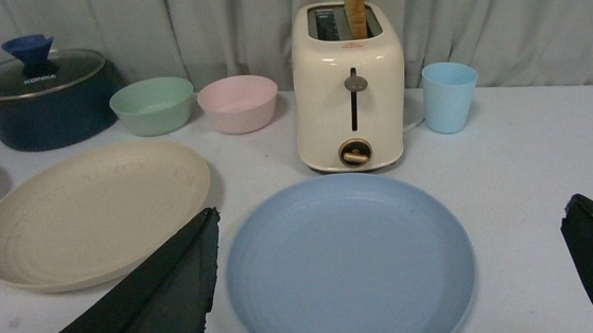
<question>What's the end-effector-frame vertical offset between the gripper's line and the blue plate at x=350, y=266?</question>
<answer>Down 251 millimeters</answer>
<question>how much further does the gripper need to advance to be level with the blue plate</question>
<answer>Roughly 195 millimeters</answer>
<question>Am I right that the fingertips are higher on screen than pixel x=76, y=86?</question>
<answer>No</answer>
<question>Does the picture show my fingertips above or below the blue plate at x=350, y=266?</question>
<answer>Above</answer>
